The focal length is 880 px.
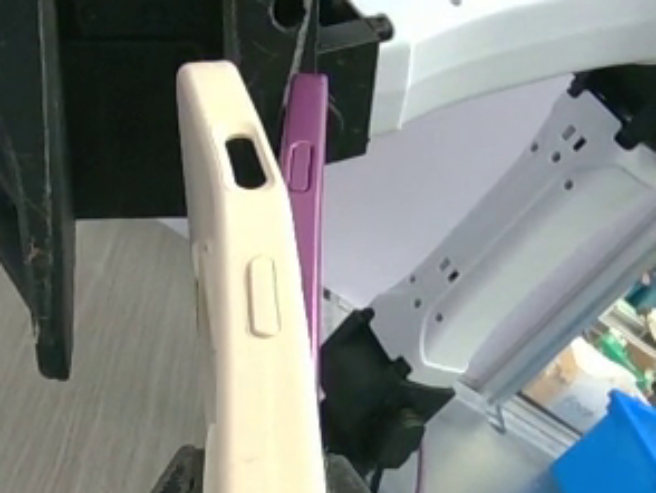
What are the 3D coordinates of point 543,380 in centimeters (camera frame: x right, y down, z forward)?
(24.9, 15.6, 101.9)

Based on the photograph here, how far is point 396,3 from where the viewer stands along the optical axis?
36.8 cm

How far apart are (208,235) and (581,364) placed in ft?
3.203

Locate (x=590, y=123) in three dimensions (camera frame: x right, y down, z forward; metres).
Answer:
(0.142, -0.066, 0.496)

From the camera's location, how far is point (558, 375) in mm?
1023

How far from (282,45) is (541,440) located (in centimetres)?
84.3

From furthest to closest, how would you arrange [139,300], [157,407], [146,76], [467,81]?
1. [139,300]
2. [157,407]
3. [467,81]
4. [146,76]

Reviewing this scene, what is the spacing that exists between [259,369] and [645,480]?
0.818 meters

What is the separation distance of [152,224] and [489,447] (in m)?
0.404

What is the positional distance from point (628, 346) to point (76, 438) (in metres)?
0.962

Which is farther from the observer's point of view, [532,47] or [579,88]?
[579,88]

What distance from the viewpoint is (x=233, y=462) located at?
0.287ft

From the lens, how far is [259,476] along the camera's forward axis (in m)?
0.086

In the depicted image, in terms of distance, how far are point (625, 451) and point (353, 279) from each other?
0.323 meters

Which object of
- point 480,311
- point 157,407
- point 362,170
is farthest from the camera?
point 362,170

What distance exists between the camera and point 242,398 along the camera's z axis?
0.094m

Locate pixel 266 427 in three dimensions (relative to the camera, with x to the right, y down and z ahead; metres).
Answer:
(-0.007, 0.019, 0.091)

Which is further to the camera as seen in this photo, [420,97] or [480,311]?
[480,311]

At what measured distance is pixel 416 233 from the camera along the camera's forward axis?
2.976 ft

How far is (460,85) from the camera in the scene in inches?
15.47

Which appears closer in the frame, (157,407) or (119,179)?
(119,179)

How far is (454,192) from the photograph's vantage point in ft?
2.898

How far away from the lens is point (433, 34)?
366 millimetres
